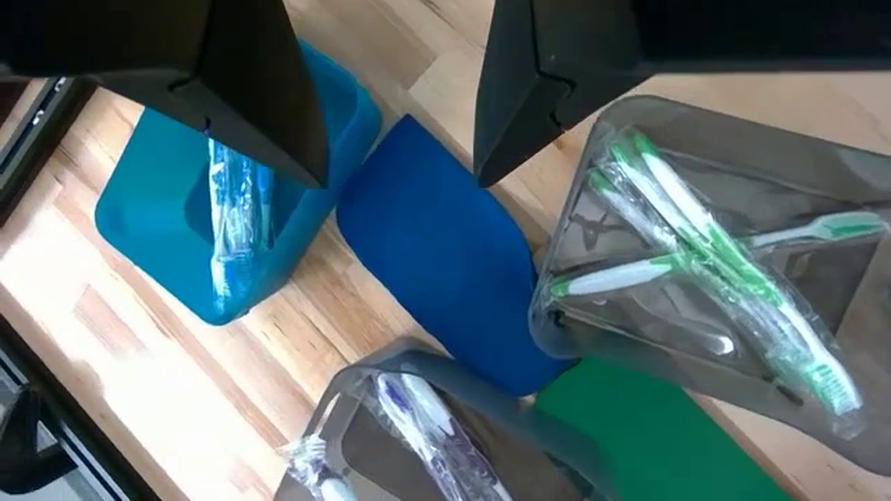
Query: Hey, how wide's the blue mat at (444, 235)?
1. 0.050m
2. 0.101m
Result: 2.
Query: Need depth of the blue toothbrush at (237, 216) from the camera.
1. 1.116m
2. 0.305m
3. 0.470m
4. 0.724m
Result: 2.
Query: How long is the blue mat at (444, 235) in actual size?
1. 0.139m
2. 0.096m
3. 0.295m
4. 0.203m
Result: 4.
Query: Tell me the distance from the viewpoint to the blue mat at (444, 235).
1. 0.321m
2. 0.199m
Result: 1.
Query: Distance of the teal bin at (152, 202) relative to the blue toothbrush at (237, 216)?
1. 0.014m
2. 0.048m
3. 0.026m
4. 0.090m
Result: 4.
